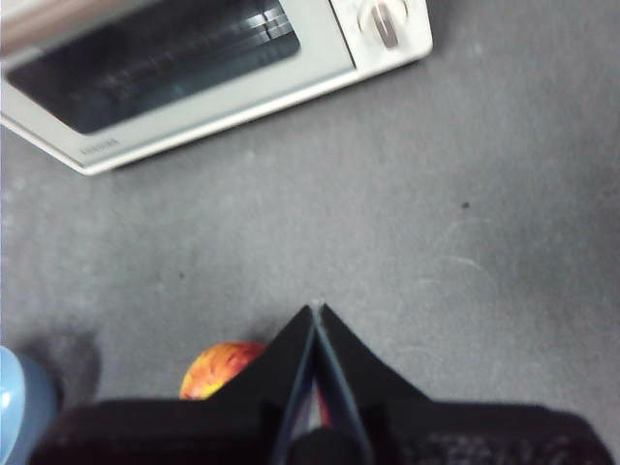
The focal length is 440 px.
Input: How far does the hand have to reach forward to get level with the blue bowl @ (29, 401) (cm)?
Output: roughly 14.4 centimetres
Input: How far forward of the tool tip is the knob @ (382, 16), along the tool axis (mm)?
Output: roughly 238 millimetres
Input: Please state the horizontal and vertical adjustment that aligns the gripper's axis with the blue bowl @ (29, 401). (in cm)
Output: 21.6 centimetres to the left, then 16.5 centimetres down
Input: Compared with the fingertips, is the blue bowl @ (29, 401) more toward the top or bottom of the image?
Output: bottom
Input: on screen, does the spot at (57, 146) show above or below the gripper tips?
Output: above
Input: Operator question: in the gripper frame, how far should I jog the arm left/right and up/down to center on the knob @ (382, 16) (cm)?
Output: 4.7 centimetres to the right, then 10.2 centimetres up
